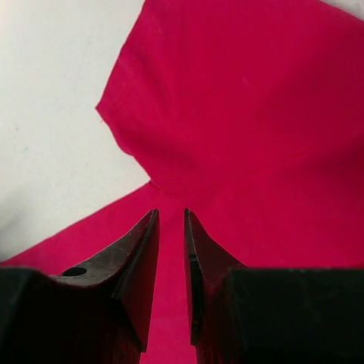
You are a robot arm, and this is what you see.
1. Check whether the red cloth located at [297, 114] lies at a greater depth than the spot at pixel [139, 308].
Yes.
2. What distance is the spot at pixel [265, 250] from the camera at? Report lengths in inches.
8.7 in.
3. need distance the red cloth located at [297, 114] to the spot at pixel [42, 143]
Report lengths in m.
0.303 m.
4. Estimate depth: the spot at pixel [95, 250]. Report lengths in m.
0.344 m.
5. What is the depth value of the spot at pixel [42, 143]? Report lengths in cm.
36.6 cm.
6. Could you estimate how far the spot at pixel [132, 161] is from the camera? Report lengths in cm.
28.4 cm.
